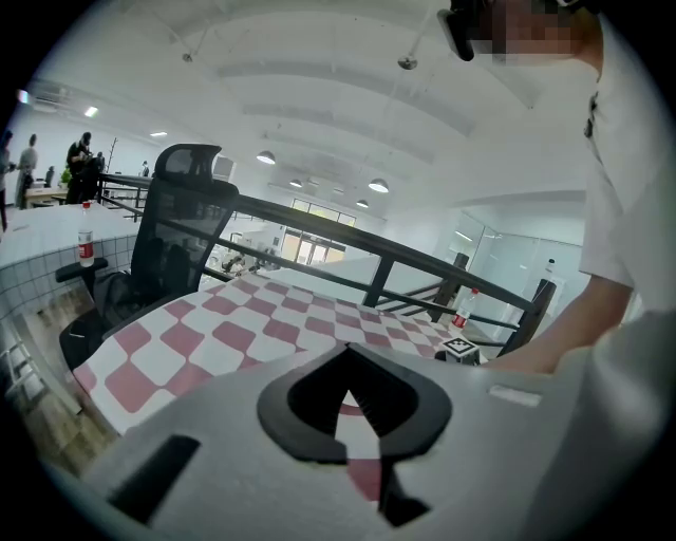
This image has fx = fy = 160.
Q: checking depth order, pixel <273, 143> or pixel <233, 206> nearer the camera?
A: Pixel <233, 206>
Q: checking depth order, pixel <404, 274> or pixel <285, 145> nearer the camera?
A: Pixel <404, 274>
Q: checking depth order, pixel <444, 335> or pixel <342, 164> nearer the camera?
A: Pixel <444, 335>
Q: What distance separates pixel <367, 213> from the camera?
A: 19.8 feet
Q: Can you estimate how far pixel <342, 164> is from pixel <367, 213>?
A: 6.8 feet
